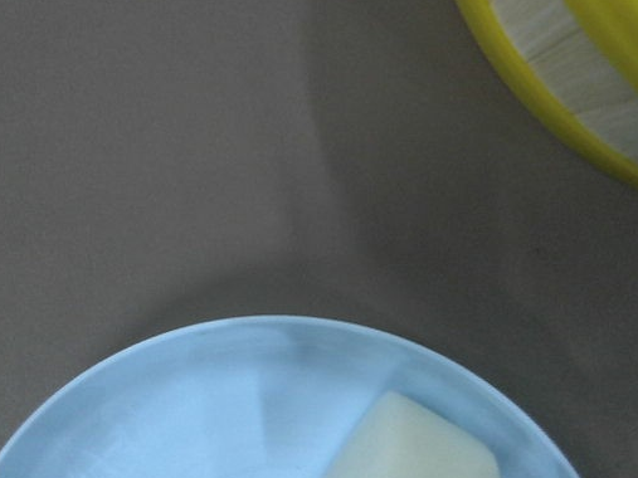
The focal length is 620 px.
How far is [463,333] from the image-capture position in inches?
6.59

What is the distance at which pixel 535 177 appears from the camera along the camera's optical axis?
0.163 m

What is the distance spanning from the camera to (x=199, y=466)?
17.3cm

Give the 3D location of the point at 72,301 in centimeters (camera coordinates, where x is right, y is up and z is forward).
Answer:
(-6.9, -1.8, 17.9)

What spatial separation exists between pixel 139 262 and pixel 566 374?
0.122 m

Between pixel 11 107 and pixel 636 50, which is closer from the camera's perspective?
pixel 636 50

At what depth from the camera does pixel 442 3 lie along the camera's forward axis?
16.2 cm

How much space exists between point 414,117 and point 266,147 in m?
0.041

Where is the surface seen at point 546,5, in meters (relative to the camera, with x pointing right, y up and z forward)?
(0.046, 0.047, 0.120)

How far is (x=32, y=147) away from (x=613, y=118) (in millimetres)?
152

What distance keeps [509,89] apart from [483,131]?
13 millimetres

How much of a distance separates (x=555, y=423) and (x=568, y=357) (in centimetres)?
1.9

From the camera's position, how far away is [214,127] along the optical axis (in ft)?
0.559

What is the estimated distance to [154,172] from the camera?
0.568ft

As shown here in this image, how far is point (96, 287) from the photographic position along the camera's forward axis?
17.8 cm

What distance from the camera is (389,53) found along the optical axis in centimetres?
16.4

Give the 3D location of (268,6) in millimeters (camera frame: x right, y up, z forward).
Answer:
(-14, 63, 166)

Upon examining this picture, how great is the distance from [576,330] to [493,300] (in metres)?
0.024

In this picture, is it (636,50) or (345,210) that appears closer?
(636,50)

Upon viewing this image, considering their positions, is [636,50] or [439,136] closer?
[636,50]

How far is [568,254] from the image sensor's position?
16.3 cm
